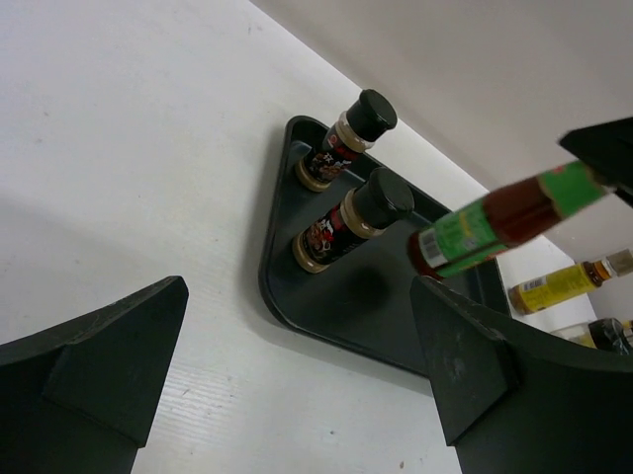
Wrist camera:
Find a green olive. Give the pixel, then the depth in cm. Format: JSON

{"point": null, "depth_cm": null}

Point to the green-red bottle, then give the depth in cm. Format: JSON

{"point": [499, 219], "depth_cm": 31}

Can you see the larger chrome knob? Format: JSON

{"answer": false}

